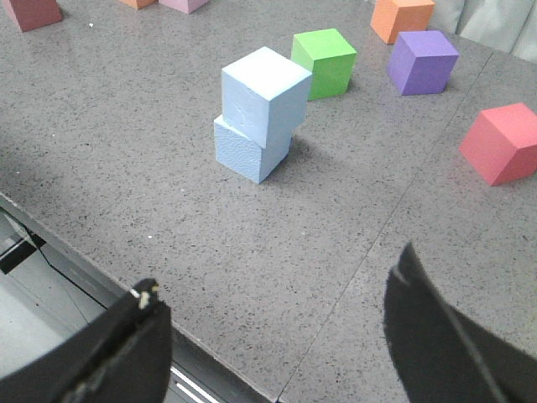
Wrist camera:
how far left-right is the block located at (498, 146) relative to the hand 24 cm to the right
how far do the fingers have to go forward to get to the block located at (498, 146) Roughly 34 cm
